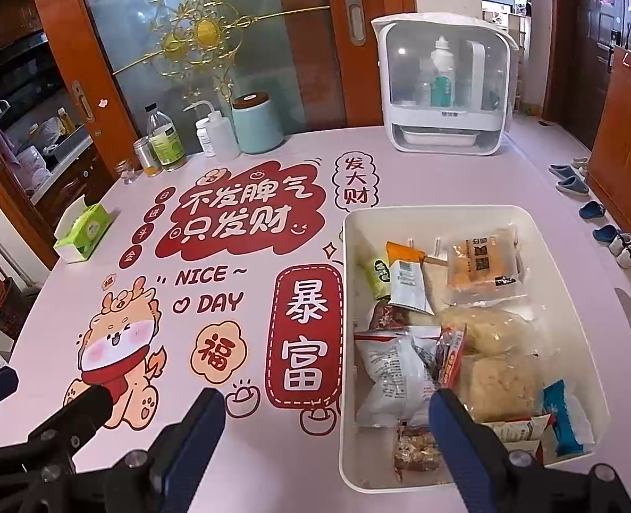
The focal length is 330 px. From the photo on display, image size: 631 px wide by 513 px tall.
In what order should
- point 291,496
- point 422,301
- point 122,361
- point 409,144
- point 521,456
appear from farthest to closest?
point 409,144 → point 122,361 → point 422,301 → point 291,496 → point 521,456

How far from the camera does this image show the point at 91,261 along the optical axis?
1.969ft

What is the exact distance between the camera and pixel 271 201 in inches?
23.52

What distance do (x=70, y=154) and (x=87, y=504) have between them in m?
1.950

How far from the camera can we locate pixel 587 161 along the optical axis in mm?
1745

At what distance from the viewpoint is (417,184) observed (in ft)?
1.859

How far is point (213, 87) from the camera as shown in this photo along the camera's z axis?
0.746 m

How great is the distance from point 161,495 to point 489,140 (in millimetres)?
735

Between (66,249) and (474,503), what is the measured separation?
0.810m

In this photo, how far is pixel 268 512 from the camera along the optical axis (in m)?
0.244

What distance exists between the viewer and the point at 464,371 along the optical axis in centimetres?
27.3

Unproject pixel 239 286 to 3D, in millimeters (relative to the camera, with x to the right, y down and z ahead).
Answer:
(-110, 42, 461)

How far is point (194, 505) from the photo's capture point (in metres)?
0.253

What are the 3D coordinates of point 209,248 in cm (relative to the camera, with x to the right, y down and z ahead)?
(-18.1, -1.7, 53.6)

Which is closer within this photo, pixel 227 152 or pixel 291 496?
pixel 291 496

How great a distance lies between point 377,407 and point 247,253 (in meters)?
0.320

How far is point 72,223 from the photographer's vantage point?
59.7 centimetres

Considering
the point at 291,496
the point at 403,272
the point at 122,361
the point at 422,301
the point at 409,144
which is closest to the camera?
the point at 291,496

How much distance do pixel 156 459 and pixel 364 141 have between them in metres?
0.736

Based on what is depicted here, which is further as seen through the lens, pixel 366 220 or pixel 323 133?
pixel 323 133

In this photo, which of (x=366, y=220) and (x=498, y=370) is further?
(x=366, y=220)

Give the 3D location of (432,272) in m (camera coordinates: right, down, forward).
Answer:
(0.150, 0.019, 0.398)

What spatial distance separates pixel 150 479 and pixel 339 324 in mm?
335
